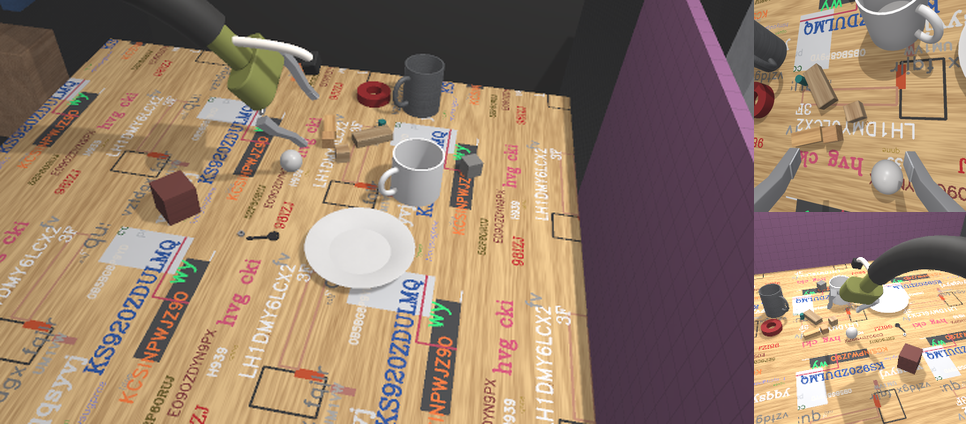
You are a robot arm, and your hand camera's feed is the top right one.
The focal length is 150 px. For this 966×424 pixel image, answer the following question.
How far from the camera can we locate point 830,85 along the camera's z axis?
10.26 inches

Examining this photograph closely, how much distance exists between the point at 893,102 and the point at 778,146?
0.217 meters

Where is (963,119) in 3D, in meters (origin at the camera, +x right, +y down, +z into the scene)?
(0.132, 0.017, 0.195)

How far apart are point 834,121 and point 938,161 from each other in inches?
6.26

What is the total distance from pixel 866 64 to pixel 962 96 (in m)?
0.145

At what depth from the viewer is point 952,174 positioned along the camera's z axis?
190 millimetres

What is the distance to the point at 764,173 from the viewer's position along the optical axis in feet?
0.914

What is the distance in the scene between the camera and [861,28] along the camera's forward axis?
264 millimetres

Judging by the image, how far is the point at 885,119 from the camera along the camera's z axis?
226 millimetres

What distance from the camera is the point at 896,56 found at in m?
0.236

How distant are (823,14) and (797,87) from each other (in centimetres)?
15.2

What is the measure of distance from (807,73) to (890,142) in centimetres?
17.8

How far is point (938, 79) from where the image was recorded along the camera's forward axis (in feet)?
0.697

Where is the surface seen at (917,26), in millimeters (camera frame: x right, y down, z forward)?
(76, -104, 201)

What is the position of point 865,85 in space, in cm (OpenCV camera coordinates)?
(0.9, -3.3, 24.5)

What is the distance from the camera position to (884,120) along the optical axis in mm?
226

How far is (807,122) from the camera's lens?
0.878 ft

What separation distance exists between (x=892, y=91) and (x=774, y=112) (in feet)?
0.739

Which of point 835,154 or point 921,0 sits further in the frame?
point 835,154
